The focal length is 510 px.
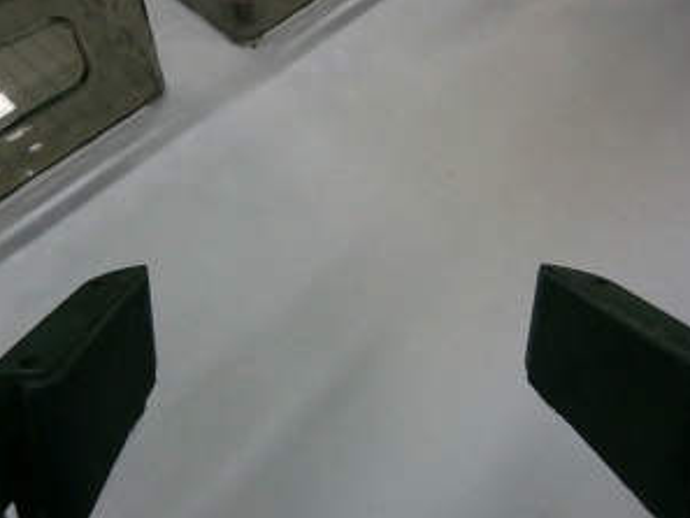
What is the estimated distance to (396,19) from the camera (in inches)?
10.58

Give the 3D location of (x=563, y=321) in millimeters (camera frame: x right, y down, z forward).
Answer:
(39, 11, 94)

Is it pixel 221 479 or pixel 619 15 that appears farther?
pixel 619 15

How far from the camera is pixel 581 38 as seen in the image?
0.275 meters

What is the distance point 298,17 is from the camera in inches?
10.32

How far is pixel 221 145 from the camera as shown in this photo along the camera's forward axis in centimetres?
22.3

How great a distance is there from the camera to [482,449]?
0.586ft

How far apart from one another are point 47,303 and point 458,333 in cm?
15.7

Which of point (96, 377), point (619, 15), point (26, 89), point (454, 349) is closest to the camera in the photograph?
point (96, 377)

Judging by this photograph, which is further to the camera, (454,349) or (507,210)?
(507,210)

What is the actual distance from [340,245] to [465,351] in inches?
2.51

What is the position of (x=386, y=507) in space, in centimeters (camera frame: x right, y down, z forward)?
(1.4, 8.2, 16.7)

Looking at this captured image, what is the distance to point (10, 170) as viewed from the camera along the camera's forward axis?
19.1 cm

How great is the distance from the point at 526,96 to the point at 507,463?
17.1 cm

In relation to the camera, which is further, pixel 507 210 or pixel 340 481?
pixel 507 210

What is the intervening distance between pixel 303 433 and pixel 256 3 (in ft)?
0.633

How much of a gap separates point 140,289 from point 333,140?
0.521 feet

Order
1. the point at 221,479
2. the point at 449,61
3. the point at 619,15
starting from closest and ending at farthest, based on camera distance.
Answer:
the point at 221,479
the point at 449,61
the point at 619,15

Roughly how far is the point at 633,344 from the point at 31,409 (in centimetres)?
8.4

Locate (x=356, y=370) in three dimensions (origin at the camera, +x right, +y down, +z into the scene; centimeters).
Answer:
(0.4, 4.1, 18.6)

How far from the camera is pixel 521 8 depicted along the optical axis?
28.1 cm

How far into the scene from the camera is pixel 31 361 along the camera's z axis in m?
0.062

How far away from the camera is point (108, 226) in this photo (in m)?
0.200
